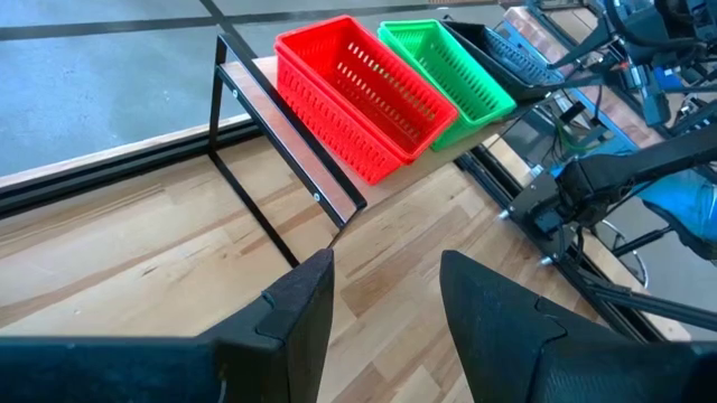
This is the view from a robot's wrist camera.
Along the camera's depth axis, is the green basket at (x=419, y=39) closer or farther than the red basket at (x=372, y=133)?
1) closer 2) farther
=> 2
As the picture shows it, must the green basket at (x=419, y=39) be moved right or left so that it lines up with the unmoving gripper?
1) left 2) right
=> 1
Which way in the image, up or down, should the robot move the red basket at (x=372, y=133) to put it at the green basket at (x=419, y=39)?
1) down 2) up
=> 2
